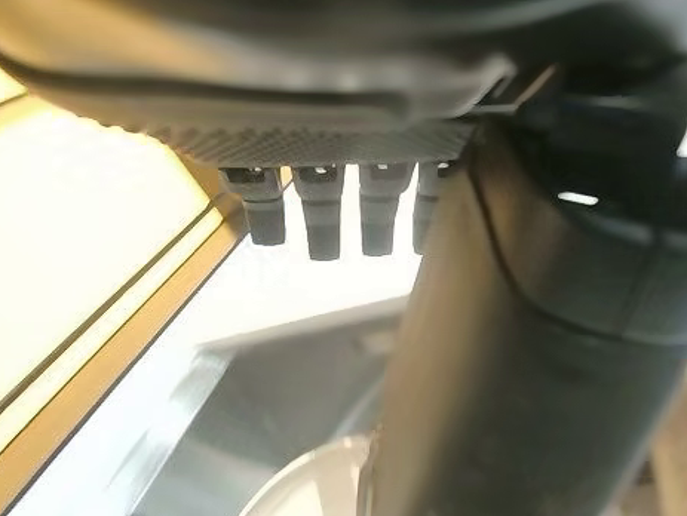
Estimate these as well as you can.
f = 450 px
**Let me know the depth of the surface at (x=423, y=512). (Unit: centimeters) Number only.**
8.3

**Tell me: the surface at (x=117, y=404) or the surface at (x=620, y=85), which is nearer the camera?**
surface at (x=620, y=85)

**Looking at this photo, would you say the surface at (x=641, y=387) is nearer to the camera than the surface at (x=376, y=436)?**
yes

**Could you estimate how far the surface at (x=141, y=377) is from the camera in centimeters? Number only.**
51.5

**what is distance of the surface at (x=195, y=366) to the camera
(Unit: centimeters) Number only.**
50.1

